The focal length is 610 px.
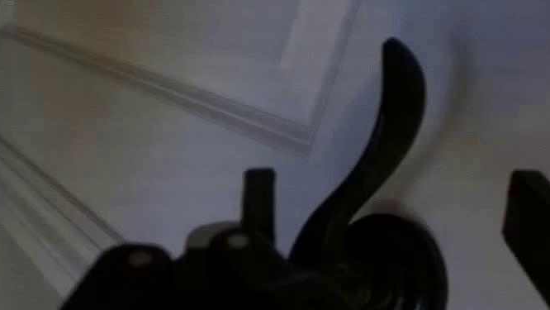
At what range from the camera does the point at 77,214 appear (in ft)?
1.719

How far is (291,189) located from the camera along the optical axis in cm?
35.1

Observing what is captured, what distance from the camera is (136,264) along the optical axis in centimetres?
11.2

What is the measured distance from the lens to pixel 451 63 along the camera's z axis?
0.943ft

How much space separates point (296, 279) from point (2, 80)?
2.453ft

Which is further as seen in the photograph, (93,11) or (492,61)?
(93,11)

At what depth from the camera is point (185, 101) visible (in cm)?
44.9

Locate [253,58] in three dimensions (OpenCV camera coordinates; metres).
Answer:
(-0.014, -0.064, 0.399)

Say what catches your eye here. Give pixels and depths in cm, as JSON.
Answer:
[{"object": "handle", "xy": [404, 97], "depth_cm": 25.8}]

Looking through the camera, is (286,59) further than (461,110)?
Yes

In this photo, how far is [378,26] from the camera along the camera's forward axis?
0.324m

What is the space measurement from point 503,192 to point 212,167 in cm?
20.7

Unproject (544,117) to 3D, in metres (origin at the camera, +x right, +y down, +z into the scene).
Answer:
(0.112, -0.016, 0.250)

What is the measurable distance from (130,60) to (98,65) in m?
0.057

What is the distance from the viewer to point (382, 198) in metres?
0.301

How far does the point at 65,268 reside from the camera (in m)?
0.503

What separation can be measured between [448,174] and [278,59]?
0.146 meters

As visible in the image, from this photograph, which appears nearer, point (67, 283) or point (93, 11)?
point (67, 283)
